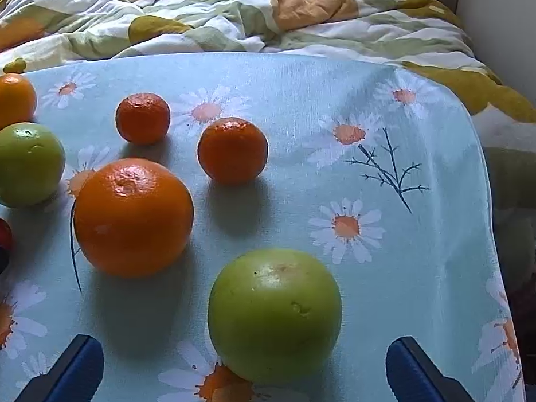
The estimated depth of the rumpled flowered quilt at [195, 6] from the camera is 758 millimetres.
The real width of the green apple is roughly 49 millimetres.
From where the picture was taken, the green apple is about 114 millimetres away.
